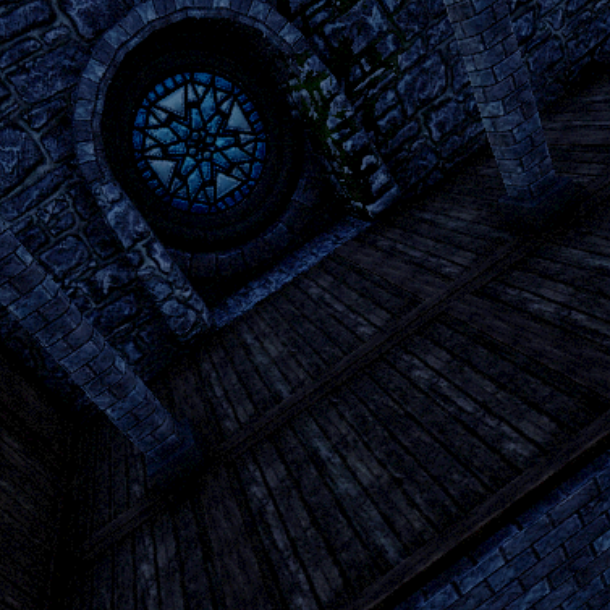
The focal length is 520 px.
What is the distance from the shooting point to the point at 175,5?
628 cm

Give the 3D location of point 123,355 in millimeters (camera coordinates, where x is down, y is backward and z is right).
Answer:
(741, -7339, -2618)

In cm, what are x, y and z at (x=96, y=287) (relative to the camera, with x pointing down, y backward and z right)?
(-22, -695, -284)

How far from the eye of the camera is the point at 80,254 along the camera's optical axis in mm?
6769

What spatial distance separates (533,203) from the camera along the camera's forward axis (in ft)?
17.8

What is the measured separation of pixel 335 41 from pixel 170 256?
3737 mm

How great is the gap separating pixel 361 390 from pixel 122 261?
12.8 feet

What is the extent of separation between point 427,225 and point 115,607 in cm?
567

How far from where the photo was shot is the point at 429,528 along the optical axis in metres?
3.40

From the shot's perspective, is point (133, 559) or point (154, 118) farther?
point (154, 118)

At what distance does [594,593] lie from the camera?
12.2ft

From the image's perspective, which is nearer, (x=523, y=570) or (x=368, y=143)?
(x=523, y=570)

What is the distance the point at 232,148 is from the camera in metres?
8.14

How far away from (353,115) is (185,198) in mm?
2821

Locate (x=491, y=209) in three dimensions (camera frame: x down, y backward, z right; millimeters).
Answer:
(-1158, -6592, 2295)

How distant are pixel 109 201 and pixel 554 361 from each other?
535cm

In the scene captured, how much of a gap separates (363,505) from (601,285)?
2.77m

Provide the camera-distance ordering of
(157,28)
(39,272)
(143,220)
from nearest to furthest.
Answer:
(39,272) → (157,28) → (143,220)

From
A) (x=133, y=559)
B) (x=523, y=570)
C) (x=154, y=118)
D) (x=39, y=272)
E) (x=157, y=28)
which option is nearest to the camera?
(x=523, y=570)

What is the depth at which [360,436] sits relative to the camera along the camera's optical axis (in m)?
4.46

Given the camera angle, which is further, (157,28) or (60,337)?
(157,28)

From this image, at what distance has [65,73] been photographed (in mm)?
6168

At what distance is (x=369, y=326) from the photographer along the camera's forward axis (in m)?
5.78
